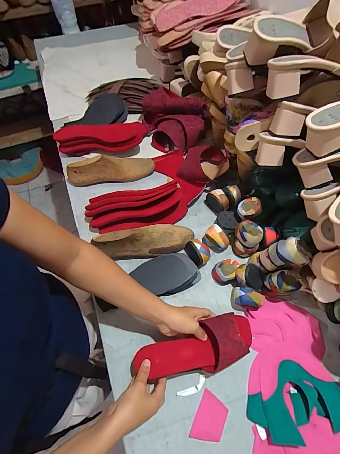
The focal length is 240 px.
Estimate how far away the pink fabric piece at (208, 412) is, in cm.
45.4
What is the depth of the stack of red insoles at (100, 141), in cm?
71.5
